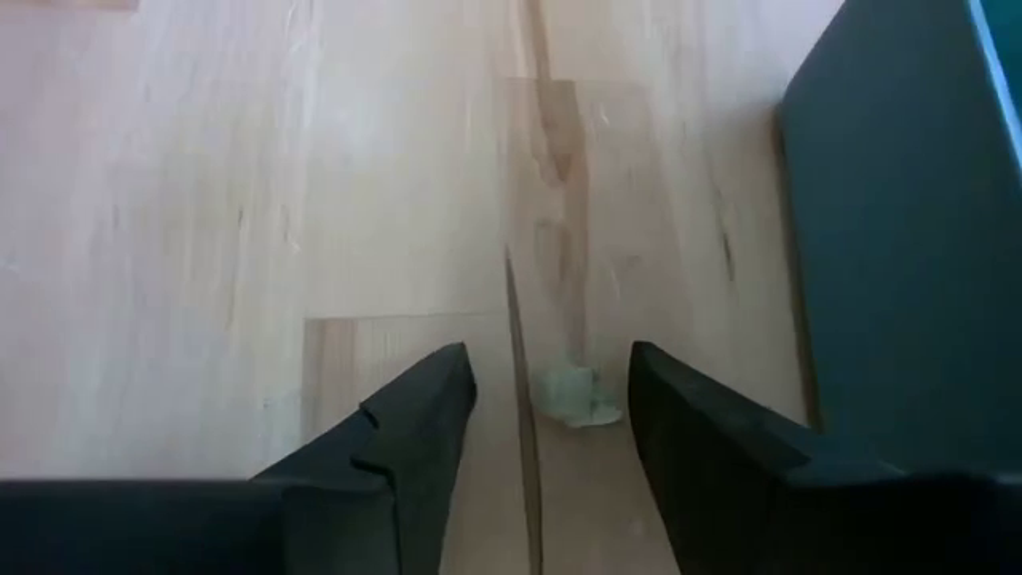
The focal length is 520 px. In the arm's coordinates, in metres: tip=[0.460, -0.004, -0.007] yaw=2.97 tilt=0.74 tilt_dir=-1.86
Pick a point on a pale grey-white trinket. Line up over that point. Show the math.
Pale grey-white trinket: at (575, 396)
Going straight down, the gripper lands at: (558, 371)
Gap right in the image ~ 0.002 m
Gap up in the image ~ -0.006 m
Image right, in the arm's axes = (cos(yaw), sin(yaw)) = (cos(2.97), sin(2.97)) = (-0.985, 0.171)
Image up, in the arm's axes = (-sin(yaw), cos(yaw)) = (-0.171, -0.985)
Move = gap right * image right + gap up * image up = 0.002 * (-0.985, 0.171) + (-0.006) * (-0.171, -0.985) = (-0.001, 0.006) m
Goal = tip + move = (0.460, -0.004) + (-0.001, 0.006) = (0.459, 0.002) m
Length of the move = sqrt((-0.001)**2 + 0.006**2) = 0.006 m
Lined up before moving (within 0.02 m)? 0.006 < 0.02, so yes
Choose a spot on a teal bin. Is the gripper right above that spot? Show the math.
Teal bin: at (895, 240)
Going straight down, the gripper lands at: (558, 371)
Gap right in the image ~ 0.054 m
Gap up in the image ~ 0.017 m
Image right, in the arm's axes = (cos(yaw), sin(yaw)) = (cos(2.97), sin(2.97)) = (-0.985, 0.171)
Image up, in the arm's axes = (-sin(yaw), cos(yaw)) = (-0.171, -0.985)
Move = gap right * image right + gap up * image up = 0.054 * (-0.985, 0.171) + 0.017 * (-0.171, -0.985) = (-0.056, -0.008) m
Goal = tip + move = (0.460, -0.004) + (-0.056, -0.008) = (0.404, -0.012) m
Length of the move = sqrt((-0.056)**2 + (-0.008)**2) = 0.057 m
Lined up (within 0.02 m)? 0.057 >= 0.02, so no
